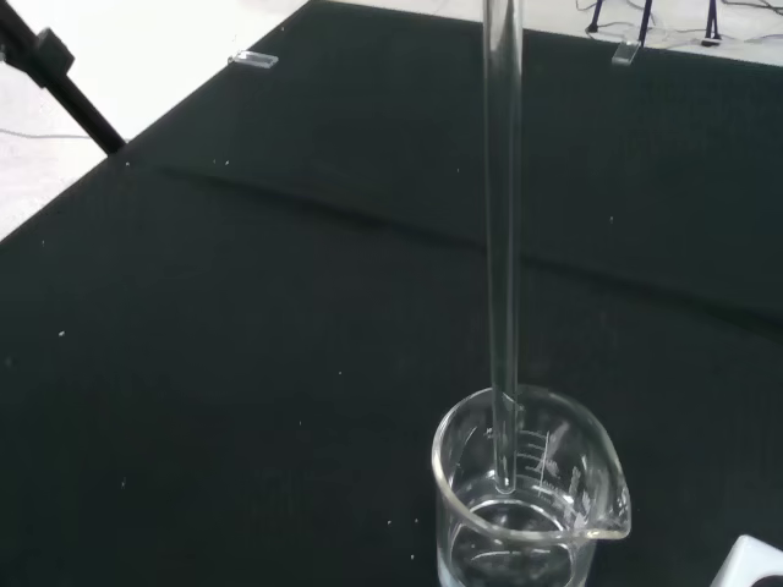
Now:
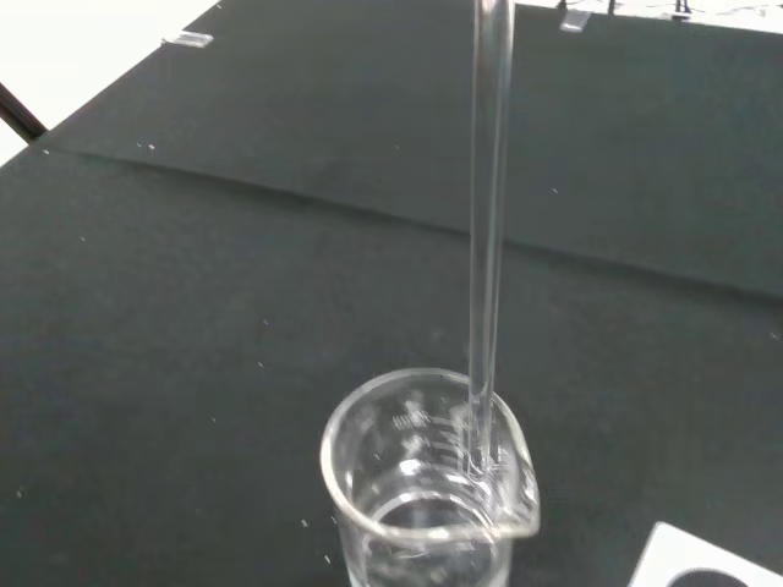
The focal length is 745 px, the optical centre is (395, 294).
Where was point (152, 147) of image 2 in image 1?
[227, 163]
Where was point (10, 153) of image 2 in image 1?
[92, 163]
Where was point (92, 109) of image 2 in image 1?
[168, 124]
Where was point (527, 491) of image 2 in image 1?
[620, 499]
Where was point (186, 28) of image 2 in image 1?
[250, 49]
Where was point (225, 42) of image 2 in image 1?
[290, 63]
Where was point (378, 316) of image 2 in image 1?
[449, 332]
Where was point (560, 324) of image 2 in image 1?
[620, 347]
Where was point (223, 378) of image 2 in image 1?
[308, 385]
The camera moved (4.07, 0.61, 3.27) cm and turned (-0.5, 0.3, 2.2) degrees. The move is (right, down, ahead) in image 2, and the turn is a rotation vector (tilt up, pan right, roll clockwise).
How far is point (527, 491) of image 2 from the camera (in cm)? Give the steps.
Match in image 1: (620, 499)
Lens distortion: small
Corrected for the turn = (620, 499) rotated by (0.5, -0.3, -2.2) degrees = (623, 483)
Parallax in x = 623 - 527 = 96 px
Pixels from centre = 623 - 395 = 228 px
Depth = (focal length * move right - pixels from centre * move ahead) / parallax = (745 * 4.07 - 228 * 3.27) / 96 = (3032.15 - 745.56) / 96 = 2286.59 / 96 = 23.8 cm
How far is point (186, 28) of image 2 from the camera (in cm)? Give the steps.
Match in image 1: (250, 49)
Lens distortion: small
Corrected for the turn = (250, 49) rotated by (0.5, -0.3, -2.2) degrees = (236, 47)
Parallax in x = 236 - 186 = 50 px
Pixels from centre = 236 - 395 = -159 px
Depth = (focal length * move right - pixels from centre * move ahead) / parallax = (745 * 4.07 - (-159) * 3.27) / 50 = (3032.15 - (-519.93)) / 50 = 3552.08 / 50 = 71.0 cm
